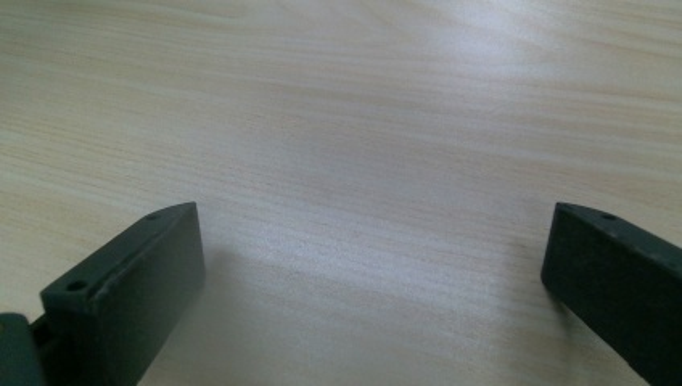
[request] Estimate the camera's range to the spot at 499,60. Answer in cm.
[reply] 13.2
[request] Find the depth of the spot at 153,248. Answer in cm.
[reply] 6.5
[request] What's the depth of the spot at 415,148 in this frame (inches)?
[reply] 4.5
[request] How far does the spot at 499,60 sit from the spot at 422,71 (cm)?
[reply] 3.0
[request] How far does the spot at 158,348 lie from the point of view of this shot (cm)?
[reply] 6.7
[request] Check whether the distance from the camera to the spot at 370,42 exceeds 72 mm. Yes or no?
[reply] Yes.
